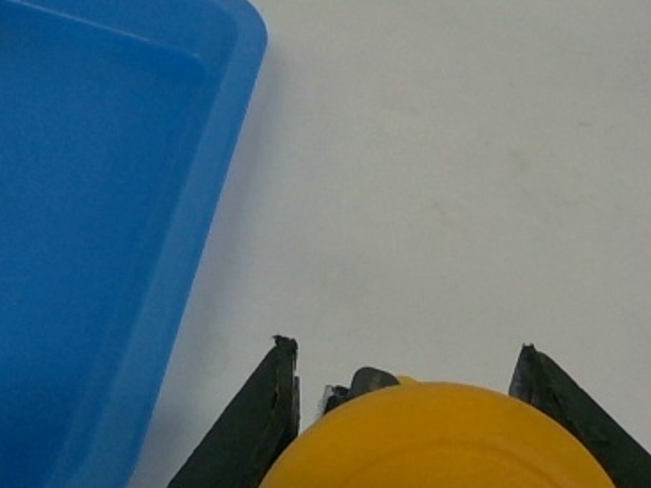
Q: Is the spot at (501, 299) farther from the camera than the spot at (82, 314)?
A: Yep
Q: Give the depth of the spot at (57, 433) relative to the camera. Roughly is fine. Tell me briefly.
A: I'd say 0.23 meters.
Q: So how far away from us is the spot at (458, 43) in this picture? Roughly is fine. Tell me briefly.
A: Maybe 0.41 meters.
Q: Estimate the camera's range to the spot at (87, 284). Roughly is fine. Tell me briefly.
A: 0.26 meters or so.
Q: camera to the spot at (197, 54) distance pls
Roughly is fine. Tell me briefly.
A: About 0.34 meters.
